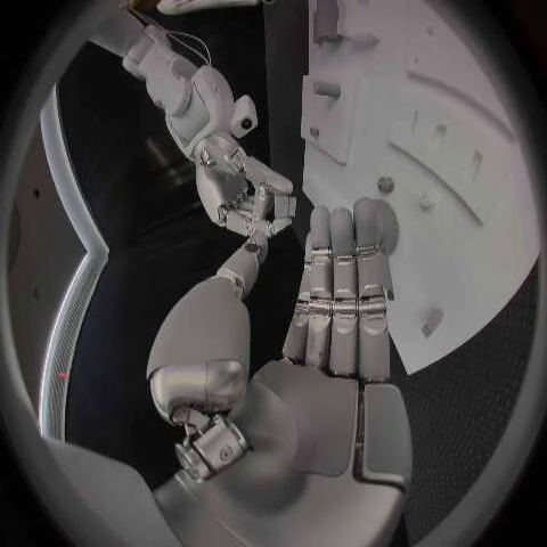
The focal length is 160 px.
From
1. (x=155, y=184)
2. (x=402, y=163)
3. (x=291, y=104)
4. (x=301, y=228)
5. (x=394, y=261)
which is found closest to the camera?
(x=402, y=163)

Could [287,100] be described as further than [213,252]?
No

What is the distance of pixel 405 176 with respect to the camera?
11.5 centimetres

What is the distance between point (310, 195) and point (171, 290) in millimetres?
914

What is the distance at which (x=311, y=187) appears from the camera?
0.334 metres

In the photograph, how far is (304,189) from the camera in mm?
375

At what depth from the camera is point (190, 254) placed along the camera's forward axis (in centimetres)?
99.9

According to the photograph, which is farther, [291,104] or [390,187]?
[291,104]

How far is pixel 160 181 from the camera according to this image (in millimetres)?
969

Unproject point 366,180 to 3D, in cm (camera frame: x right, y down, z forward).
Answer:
(12.0, -9.9, 17.2)

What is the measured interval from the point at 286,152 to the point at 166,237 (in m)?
1.238

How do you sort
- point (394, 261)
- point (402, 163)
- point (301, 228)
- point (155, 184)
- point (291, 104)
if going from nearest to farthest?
point (402, 163)
point (394, 261)
point (291, 104)
point (301, 228)
point (155, 184)

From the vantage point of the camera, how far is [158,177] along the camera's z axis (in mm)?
940

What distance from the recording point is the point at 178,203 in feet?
3.836

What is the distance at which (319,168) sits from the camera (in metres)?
0.277

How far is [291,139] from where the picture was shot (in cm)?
37.4

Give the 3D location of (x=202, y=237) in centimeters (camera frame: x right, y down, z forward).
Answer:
(-56.0, -21.9, 108.8)

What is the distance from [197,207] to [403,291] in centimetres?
149.9

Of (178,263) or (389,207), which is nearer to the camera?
(389,207)

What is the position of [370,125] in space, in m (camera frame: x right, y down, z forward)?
(0.114, -0.142, 0.133)

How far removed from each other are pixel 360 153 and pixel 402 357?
0.229 metres

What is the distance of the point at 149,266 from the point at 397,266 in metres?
1.414

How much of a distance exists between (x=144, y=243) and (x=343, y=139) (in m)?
1.692
